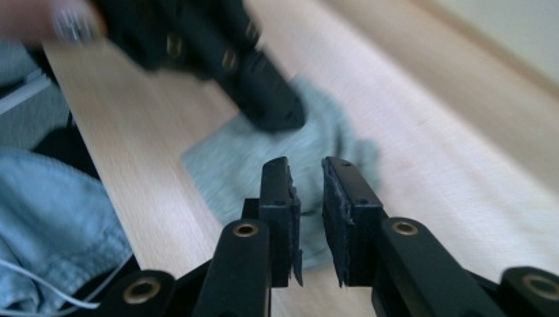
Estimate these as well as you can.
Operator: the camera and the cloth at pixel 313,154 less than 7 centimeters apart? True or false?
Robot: false
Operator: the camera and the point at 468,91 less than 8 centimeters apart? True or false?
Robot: false
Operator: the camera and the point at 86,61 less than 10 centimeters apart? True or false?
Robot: false
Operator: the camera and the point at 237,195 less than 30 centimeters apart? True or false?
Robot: true
